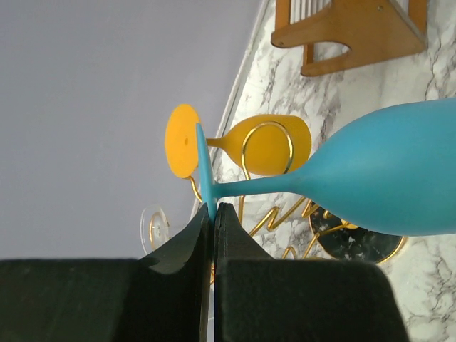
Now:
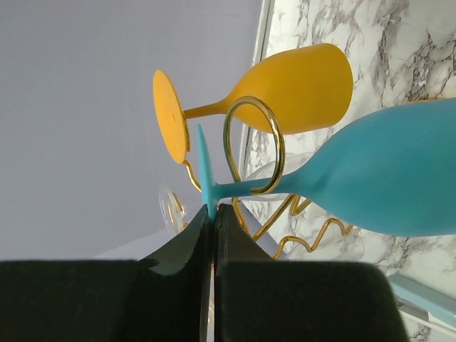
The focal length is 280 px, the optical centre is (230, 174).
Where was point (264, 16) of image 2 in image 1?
[233, 96]
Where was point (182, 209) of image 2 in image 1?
[168, 225]
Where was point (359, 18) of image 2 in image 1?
[307, 109]
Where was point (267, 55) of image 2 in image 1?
[232, 125]
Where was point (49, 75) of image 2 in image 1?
[40, 100]
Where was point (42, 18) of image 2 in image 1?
[53, 53]
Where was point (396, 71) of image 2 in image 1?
hidden
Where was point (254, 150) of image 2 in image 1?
hidden
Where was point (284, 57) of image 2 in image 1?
[266, 117]
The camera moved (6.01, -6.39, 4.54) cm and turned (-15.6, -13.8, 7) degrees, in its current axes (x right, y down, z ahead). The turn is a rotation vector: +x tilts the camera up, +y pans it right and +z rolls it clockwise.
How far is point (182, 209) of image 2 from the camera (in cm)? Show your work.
In image 1: (168, 225)
Lens distortion: small
Without the rotation = (168, 225) rotated by (15.6, 13.8, -7) degrees = (239, 151)
Disparity in y = 151 − 209 = -58 px
Pixels from centre = 151 − 174 = -23 px
Depth = (focal length × move down − pixels from centre × move ahead) ÷ disparity = (280 × (-6.39) − (-23) × 4.54) ÷ (-58) = (-1789.2 − (-104.42)) ÷ (-58) = -1684.78 ÷ (-58) = 29.0 cm
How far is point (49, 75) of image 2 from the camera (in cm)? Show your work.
In image 1: (40, 100)
Lens distortion: small
Without the rotation = (40, 100) rotated by (15.6, 13.8, -7) degrees = (102, 46)
Disparity in x = 102 − 49 = 53 px
Pixels from centre = 102 − 230 = -128 px
Depth = (focal length × move right − pixels from centre × move ahead) ÷ disparity = (280 × 6.01 − (-128) × 4.54) ÷ 53 = (1682.8 − (-581.12)) ÷ 53 = 2263.92 ÷ 53 = 42.7 cm
